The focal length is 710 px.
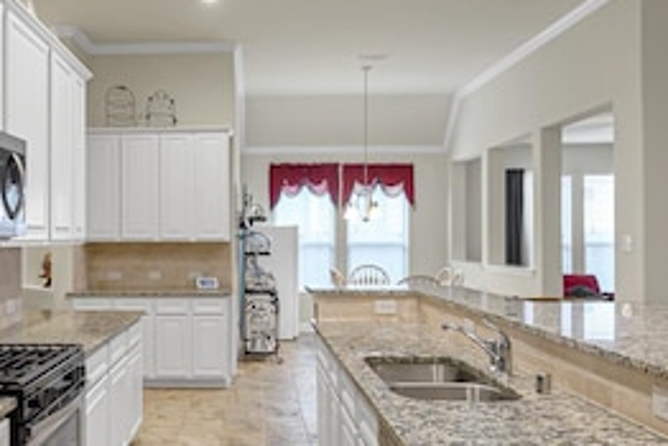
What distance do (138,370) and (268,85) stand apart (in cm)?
513

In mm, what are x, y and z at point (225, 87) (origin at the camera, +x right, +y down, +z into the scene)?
(-1080, -1308, 6710)

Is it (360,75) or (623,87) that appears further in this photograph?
(360,75)

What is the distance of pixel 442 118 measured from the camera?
33.0ft

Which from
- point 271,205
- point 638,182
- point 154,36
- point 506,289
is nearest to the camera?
point 638,182

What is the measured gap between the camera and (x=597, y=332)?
231 cm

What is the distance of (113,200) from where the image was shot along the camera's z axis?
20.7 feet

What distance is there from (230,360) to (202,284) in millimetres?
757

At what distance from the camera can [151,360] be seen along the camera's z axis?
20.3 feet

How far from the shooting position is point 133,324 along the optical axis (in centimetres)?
415

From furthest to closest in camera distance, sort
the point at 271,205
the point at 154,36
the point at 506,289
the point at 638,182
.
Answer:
the point at 271,205 > the point at 506,289 > the point at 154,36 > the point at 638,182

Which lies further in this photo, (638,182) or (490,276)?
(490,276)

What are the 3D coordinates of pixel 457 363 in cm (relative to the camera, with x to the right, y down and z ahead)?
(46, 55, 293)

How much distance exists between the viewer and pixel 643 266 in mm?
5201

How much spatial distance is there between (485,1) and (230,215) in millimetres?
2812

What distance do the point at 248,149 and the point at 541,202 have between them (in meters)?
4.34

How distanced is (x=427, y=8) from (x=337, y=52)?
4.89 feet

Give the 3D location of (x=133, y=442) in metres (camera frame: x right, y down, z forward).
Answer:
(-1.36, 1.46, 4.59)

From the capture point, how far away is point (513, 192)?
995cm

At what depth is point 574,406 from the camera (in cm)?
215

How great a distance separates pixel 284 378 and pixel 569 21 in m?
4.09

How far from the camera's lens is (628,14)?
17.8ft

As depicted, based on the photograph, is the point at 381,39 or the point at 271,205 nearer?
the point at 381,39
